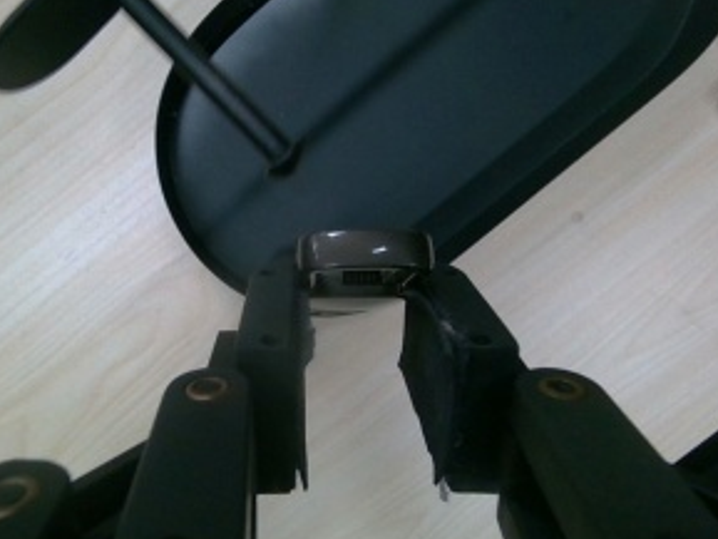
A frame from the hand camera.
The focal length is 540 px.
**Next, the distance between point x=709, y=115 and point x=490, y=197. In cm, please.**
About 12.1cm.

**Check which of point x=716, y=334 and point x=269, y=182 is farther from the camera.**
Point x=716, y=334.

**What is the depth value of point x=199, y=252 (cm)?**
About 25.8cm.

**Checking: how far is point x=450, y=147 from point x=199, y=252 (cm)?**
About 13.5cm.

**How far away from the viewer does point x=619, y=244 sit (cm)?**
About 29.8cm.

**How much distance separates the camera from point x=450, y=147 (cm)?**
About 27.5cm.

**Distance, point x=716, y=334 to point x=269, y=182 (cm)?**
About 25.7cm.

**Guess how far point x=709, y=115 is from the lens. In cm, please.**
About 29.4cm.

